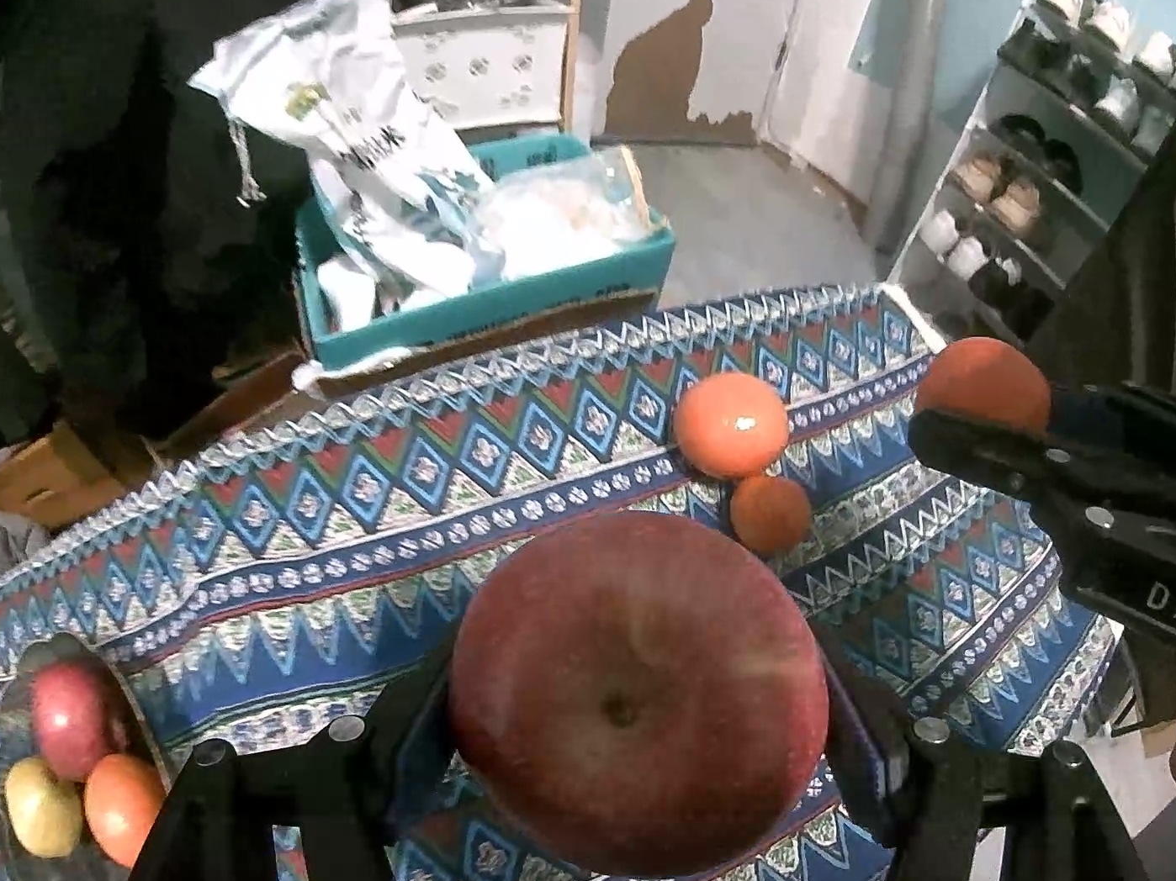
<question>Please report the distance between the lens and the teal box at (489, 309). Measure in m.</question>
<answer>around 0.406 m</answer>
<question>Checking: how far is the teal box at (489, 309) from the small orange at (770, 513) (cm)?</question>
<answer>around 29.0 cm</answer>
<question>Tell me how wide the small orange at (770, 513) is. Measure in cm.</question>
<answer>around 4.7 cm</answer>
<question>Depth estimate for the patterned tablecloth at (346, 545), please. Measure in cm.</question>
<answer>around 24.7 cm</answer>
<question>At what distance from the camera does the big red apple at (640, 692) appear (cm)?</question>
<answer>around 7.3 cm</answer>
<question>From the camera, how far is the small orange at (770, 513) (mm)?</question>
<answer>around 272 mm</answer>
